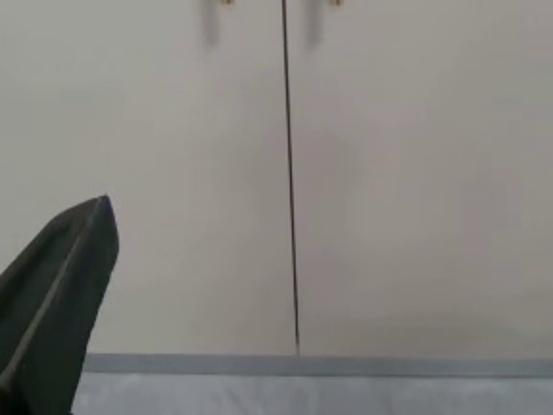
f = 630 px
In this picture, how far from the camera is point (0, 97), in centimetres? 56.7 centimetres
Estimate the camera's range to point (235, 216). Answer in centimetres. 62.9 centimetres
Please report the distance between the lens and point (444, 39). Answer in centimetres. 50.3 centimetres
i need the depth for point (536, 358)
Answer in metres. 0.742 metres
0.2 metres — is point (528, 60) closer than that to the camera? no
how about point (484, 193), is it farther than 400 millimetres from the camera yes
